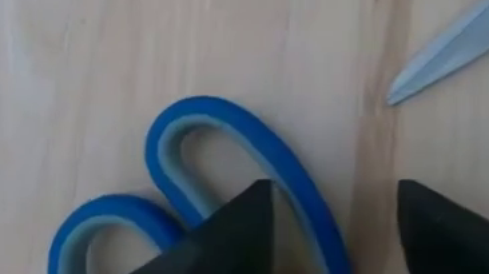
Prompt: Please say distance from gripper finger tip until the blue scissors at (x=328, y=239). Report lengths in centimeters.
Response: 1.0

